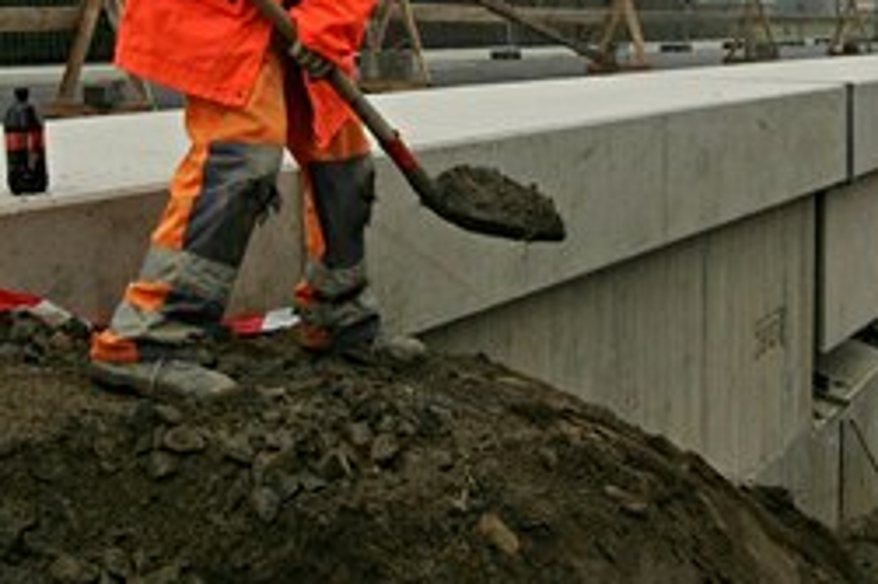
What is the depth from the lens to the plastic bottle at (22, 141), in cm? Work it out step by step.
Edges: (20, 86), (29, 196)
True size parallel to the image plane ≈ 30.2 cm
Size in the image = √((29 - 20)² + (196 - 86)²) = 110 px
Focal length ≈ 1110 px
Distance from the camera = focal length × true size / size in the image = 1110 × 30.2 / 110 = 304.7 cm
